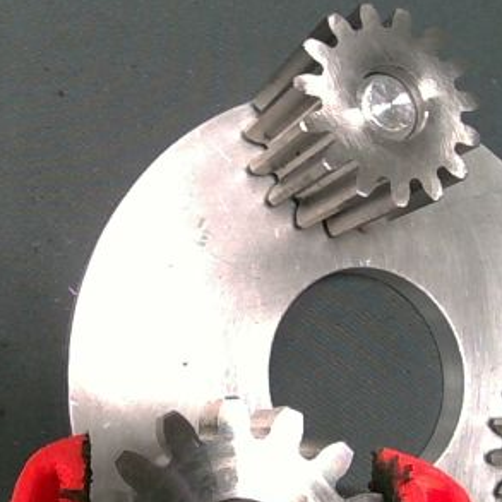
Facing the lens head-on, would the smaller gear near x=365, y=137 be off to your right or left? left
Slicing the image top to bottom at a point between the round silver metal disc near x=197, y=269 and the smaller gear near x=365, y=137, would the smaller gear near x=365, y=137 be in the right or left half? right
